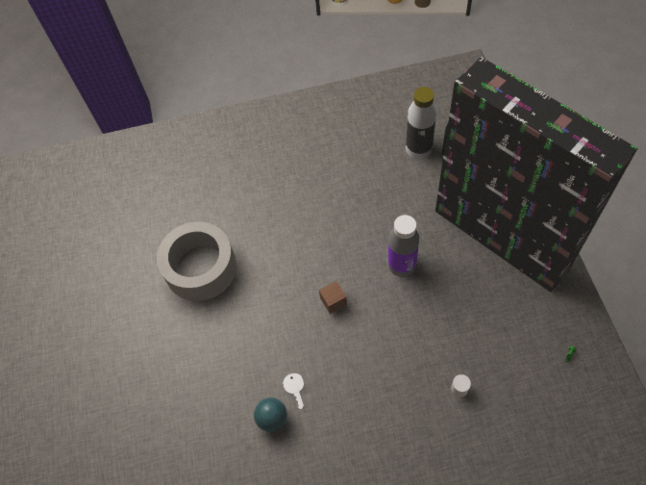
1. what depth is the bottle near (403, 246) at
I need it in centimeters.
95 cm
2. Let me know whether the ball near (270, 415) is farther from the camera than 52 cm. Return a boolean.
true
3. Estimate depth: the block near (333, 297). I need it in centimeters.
99 cm
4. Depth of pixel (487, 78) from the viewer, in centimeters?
81 cm
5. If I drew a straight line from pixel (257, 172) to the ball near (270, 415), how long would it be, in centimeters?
42 cm
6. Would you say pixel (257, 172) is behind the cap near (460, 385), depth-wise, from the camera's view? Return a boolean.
true
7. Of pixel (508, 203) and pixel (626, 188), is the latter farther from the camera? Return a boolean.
true
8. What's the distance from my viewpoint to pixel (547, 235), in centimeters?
90 cm
